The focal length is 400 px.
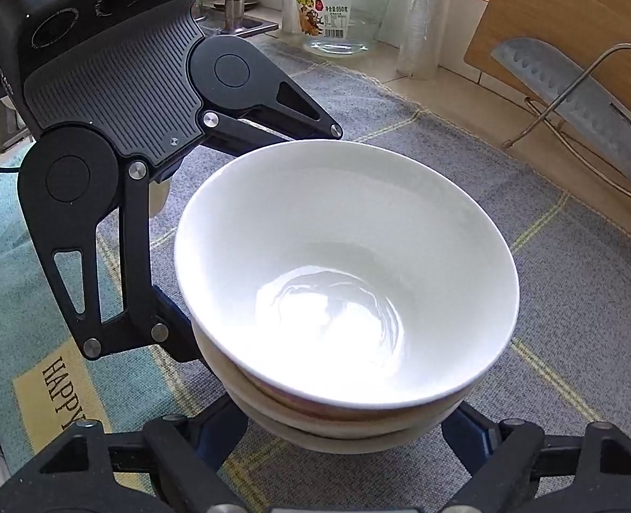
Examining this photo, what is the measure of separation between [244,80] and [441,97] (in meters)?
0.288

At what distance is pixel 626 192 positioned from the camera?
0.247m

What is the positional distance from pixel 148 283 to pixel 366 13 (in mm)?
425

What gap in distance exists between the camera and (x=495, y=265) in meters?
0.122

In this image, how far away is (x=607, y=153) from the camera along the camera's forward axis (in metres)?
0.253

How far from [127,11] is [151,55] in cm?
2.6

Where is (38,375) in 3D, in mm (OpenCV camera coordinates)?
(-168, 64, 189)

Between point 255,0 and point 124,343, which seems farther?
point 255,0

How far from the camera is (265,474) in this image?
0.160m

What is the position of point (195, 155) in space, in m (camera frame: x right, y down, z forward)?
(-0.098, -0.083, 0.309)

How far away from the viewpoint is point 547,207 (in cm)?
27.4

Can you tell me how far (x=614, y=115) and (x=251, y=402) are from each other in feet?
1.060

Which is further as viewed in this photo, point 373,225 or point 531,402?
point 531,402

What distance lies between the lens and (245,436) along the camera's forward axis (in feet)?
0.562

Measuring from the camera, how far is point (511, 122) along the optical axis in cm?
36.4

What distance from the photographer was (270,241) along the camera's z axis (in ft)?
0.485

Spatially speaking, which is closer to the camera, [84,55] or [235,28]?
[84,55]

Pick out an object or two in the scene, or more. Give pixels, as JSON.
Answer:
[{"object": "glass jar", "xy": [340, 6]}]
